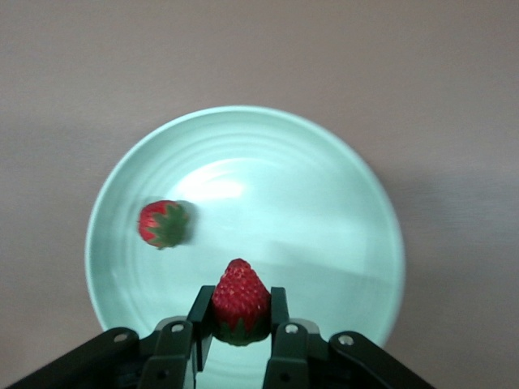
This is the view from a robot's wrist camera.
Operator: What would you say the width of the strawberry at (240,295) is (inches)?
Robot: Roughly 1.1 in.
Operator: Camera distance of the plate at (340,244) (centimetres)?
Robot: Roughly 20.7 cm.
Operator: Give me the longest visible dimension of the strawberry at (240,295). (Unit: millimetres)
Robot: Roughly 39 mm.
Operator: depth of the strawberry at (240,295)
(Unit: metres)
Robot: Roughly 0.137 m.
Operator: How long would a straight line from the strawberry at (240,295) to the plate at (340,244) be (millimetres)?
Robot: Roughly 94 mm.
